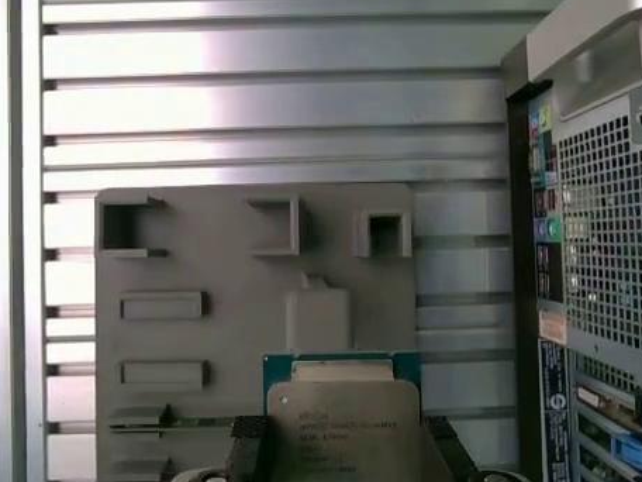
farther one between the spot at 639,444 and the grey tray at 230,257 = the grey tray at 230,257
estimated 3D distance, the spot at 399,447 to the slatted table at 286,44 = 309 millimetres
the slatted table at 286,44 depth (from camera) = 390 millimetres
